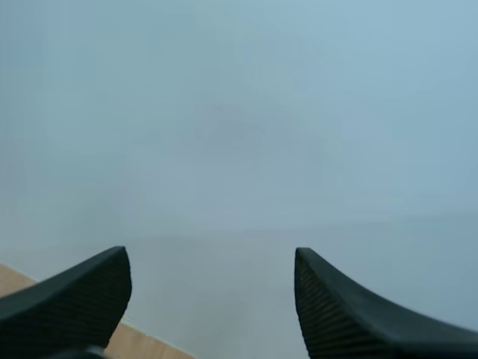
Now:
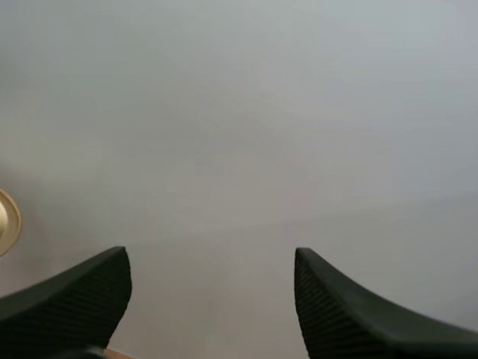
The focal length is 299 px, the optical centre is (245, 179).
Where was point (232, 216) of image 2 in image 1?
[317, 210]
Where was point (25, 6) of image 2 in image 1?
out of view
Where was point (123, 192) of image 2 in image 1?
[187, 176]
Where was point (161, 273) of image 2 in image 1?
[226, 268]
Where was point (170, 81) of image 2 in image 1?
[249, 33]
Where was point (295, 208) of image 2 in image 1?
[405, 205]
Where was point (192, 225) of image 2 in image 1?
[266, 218]
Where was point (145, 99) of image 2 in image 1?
[215, 59]
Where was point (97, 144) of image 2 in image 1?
[157, 119]
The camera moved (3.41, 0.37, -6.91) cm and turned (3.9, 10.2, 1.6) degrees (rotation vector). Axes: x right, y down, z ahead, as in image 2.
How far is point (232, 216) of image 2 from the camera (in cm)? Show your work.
In image 1: (317, 210)
Lens distortion: small
Corrected for the turn = (317, 210) rotated by (-3.9, -10.2, -1.6) degrees = (264, 228)
Disparity in x = 264 - 232 = 32 px
Pixels from centre = 264 - 245 = 19 px
Depth = (focal length * move right - pixels from centre * move ahead) / disparity = (299 * 3.41 - 19 * (-6.91)) / 32 = (1019.59 - (-131.29)) / 32 = 1150.88 / 32 = 36.0 cm
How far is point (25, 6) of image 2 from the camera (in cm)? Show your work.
In image 1: out of view, so can't triangulate
Depth: about 28.3 cm
